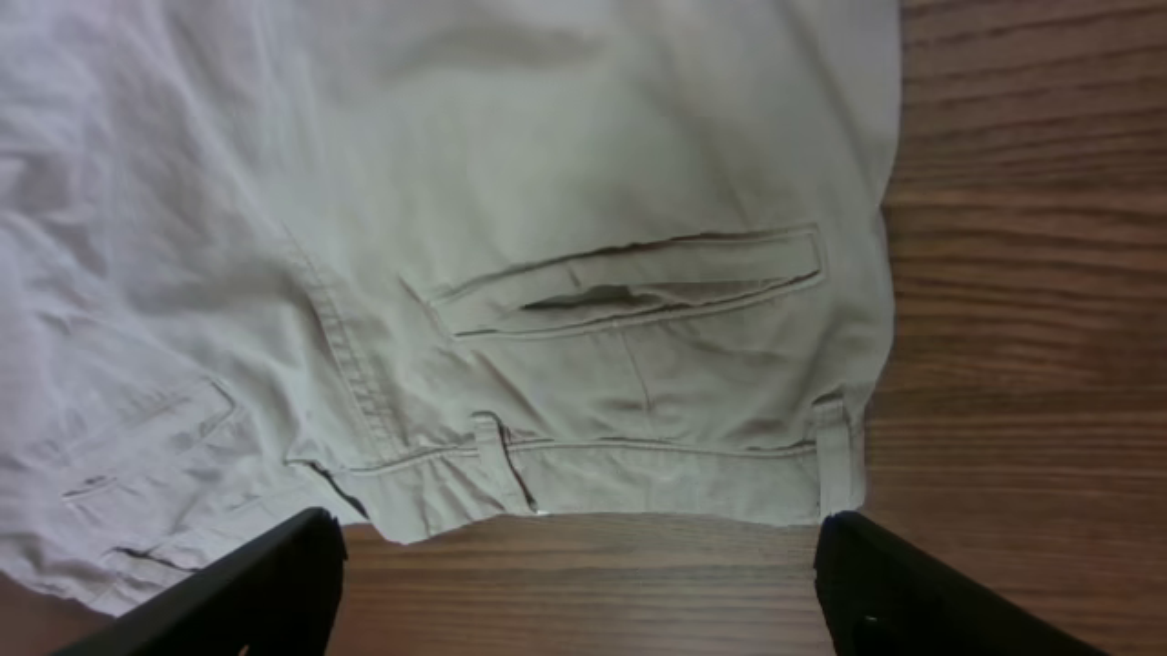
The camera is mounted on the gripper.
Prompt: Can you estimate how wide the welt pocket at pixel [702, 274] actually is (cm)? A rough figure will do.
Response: roughly 3cm

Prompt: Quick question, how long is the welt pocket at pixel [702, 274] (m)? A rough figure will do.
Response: 0.15m, roughly.

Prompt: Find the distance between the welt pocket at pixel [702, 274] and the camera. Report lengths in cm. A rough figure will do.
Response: Maybe 22cm.

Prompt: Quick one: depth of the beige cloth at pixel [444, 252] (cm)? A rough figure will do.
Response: Close to 24cm.

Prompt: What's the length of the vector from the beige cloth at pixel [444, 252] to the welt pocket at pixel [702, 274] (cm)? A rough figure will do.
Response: Somewhere around 10cm.

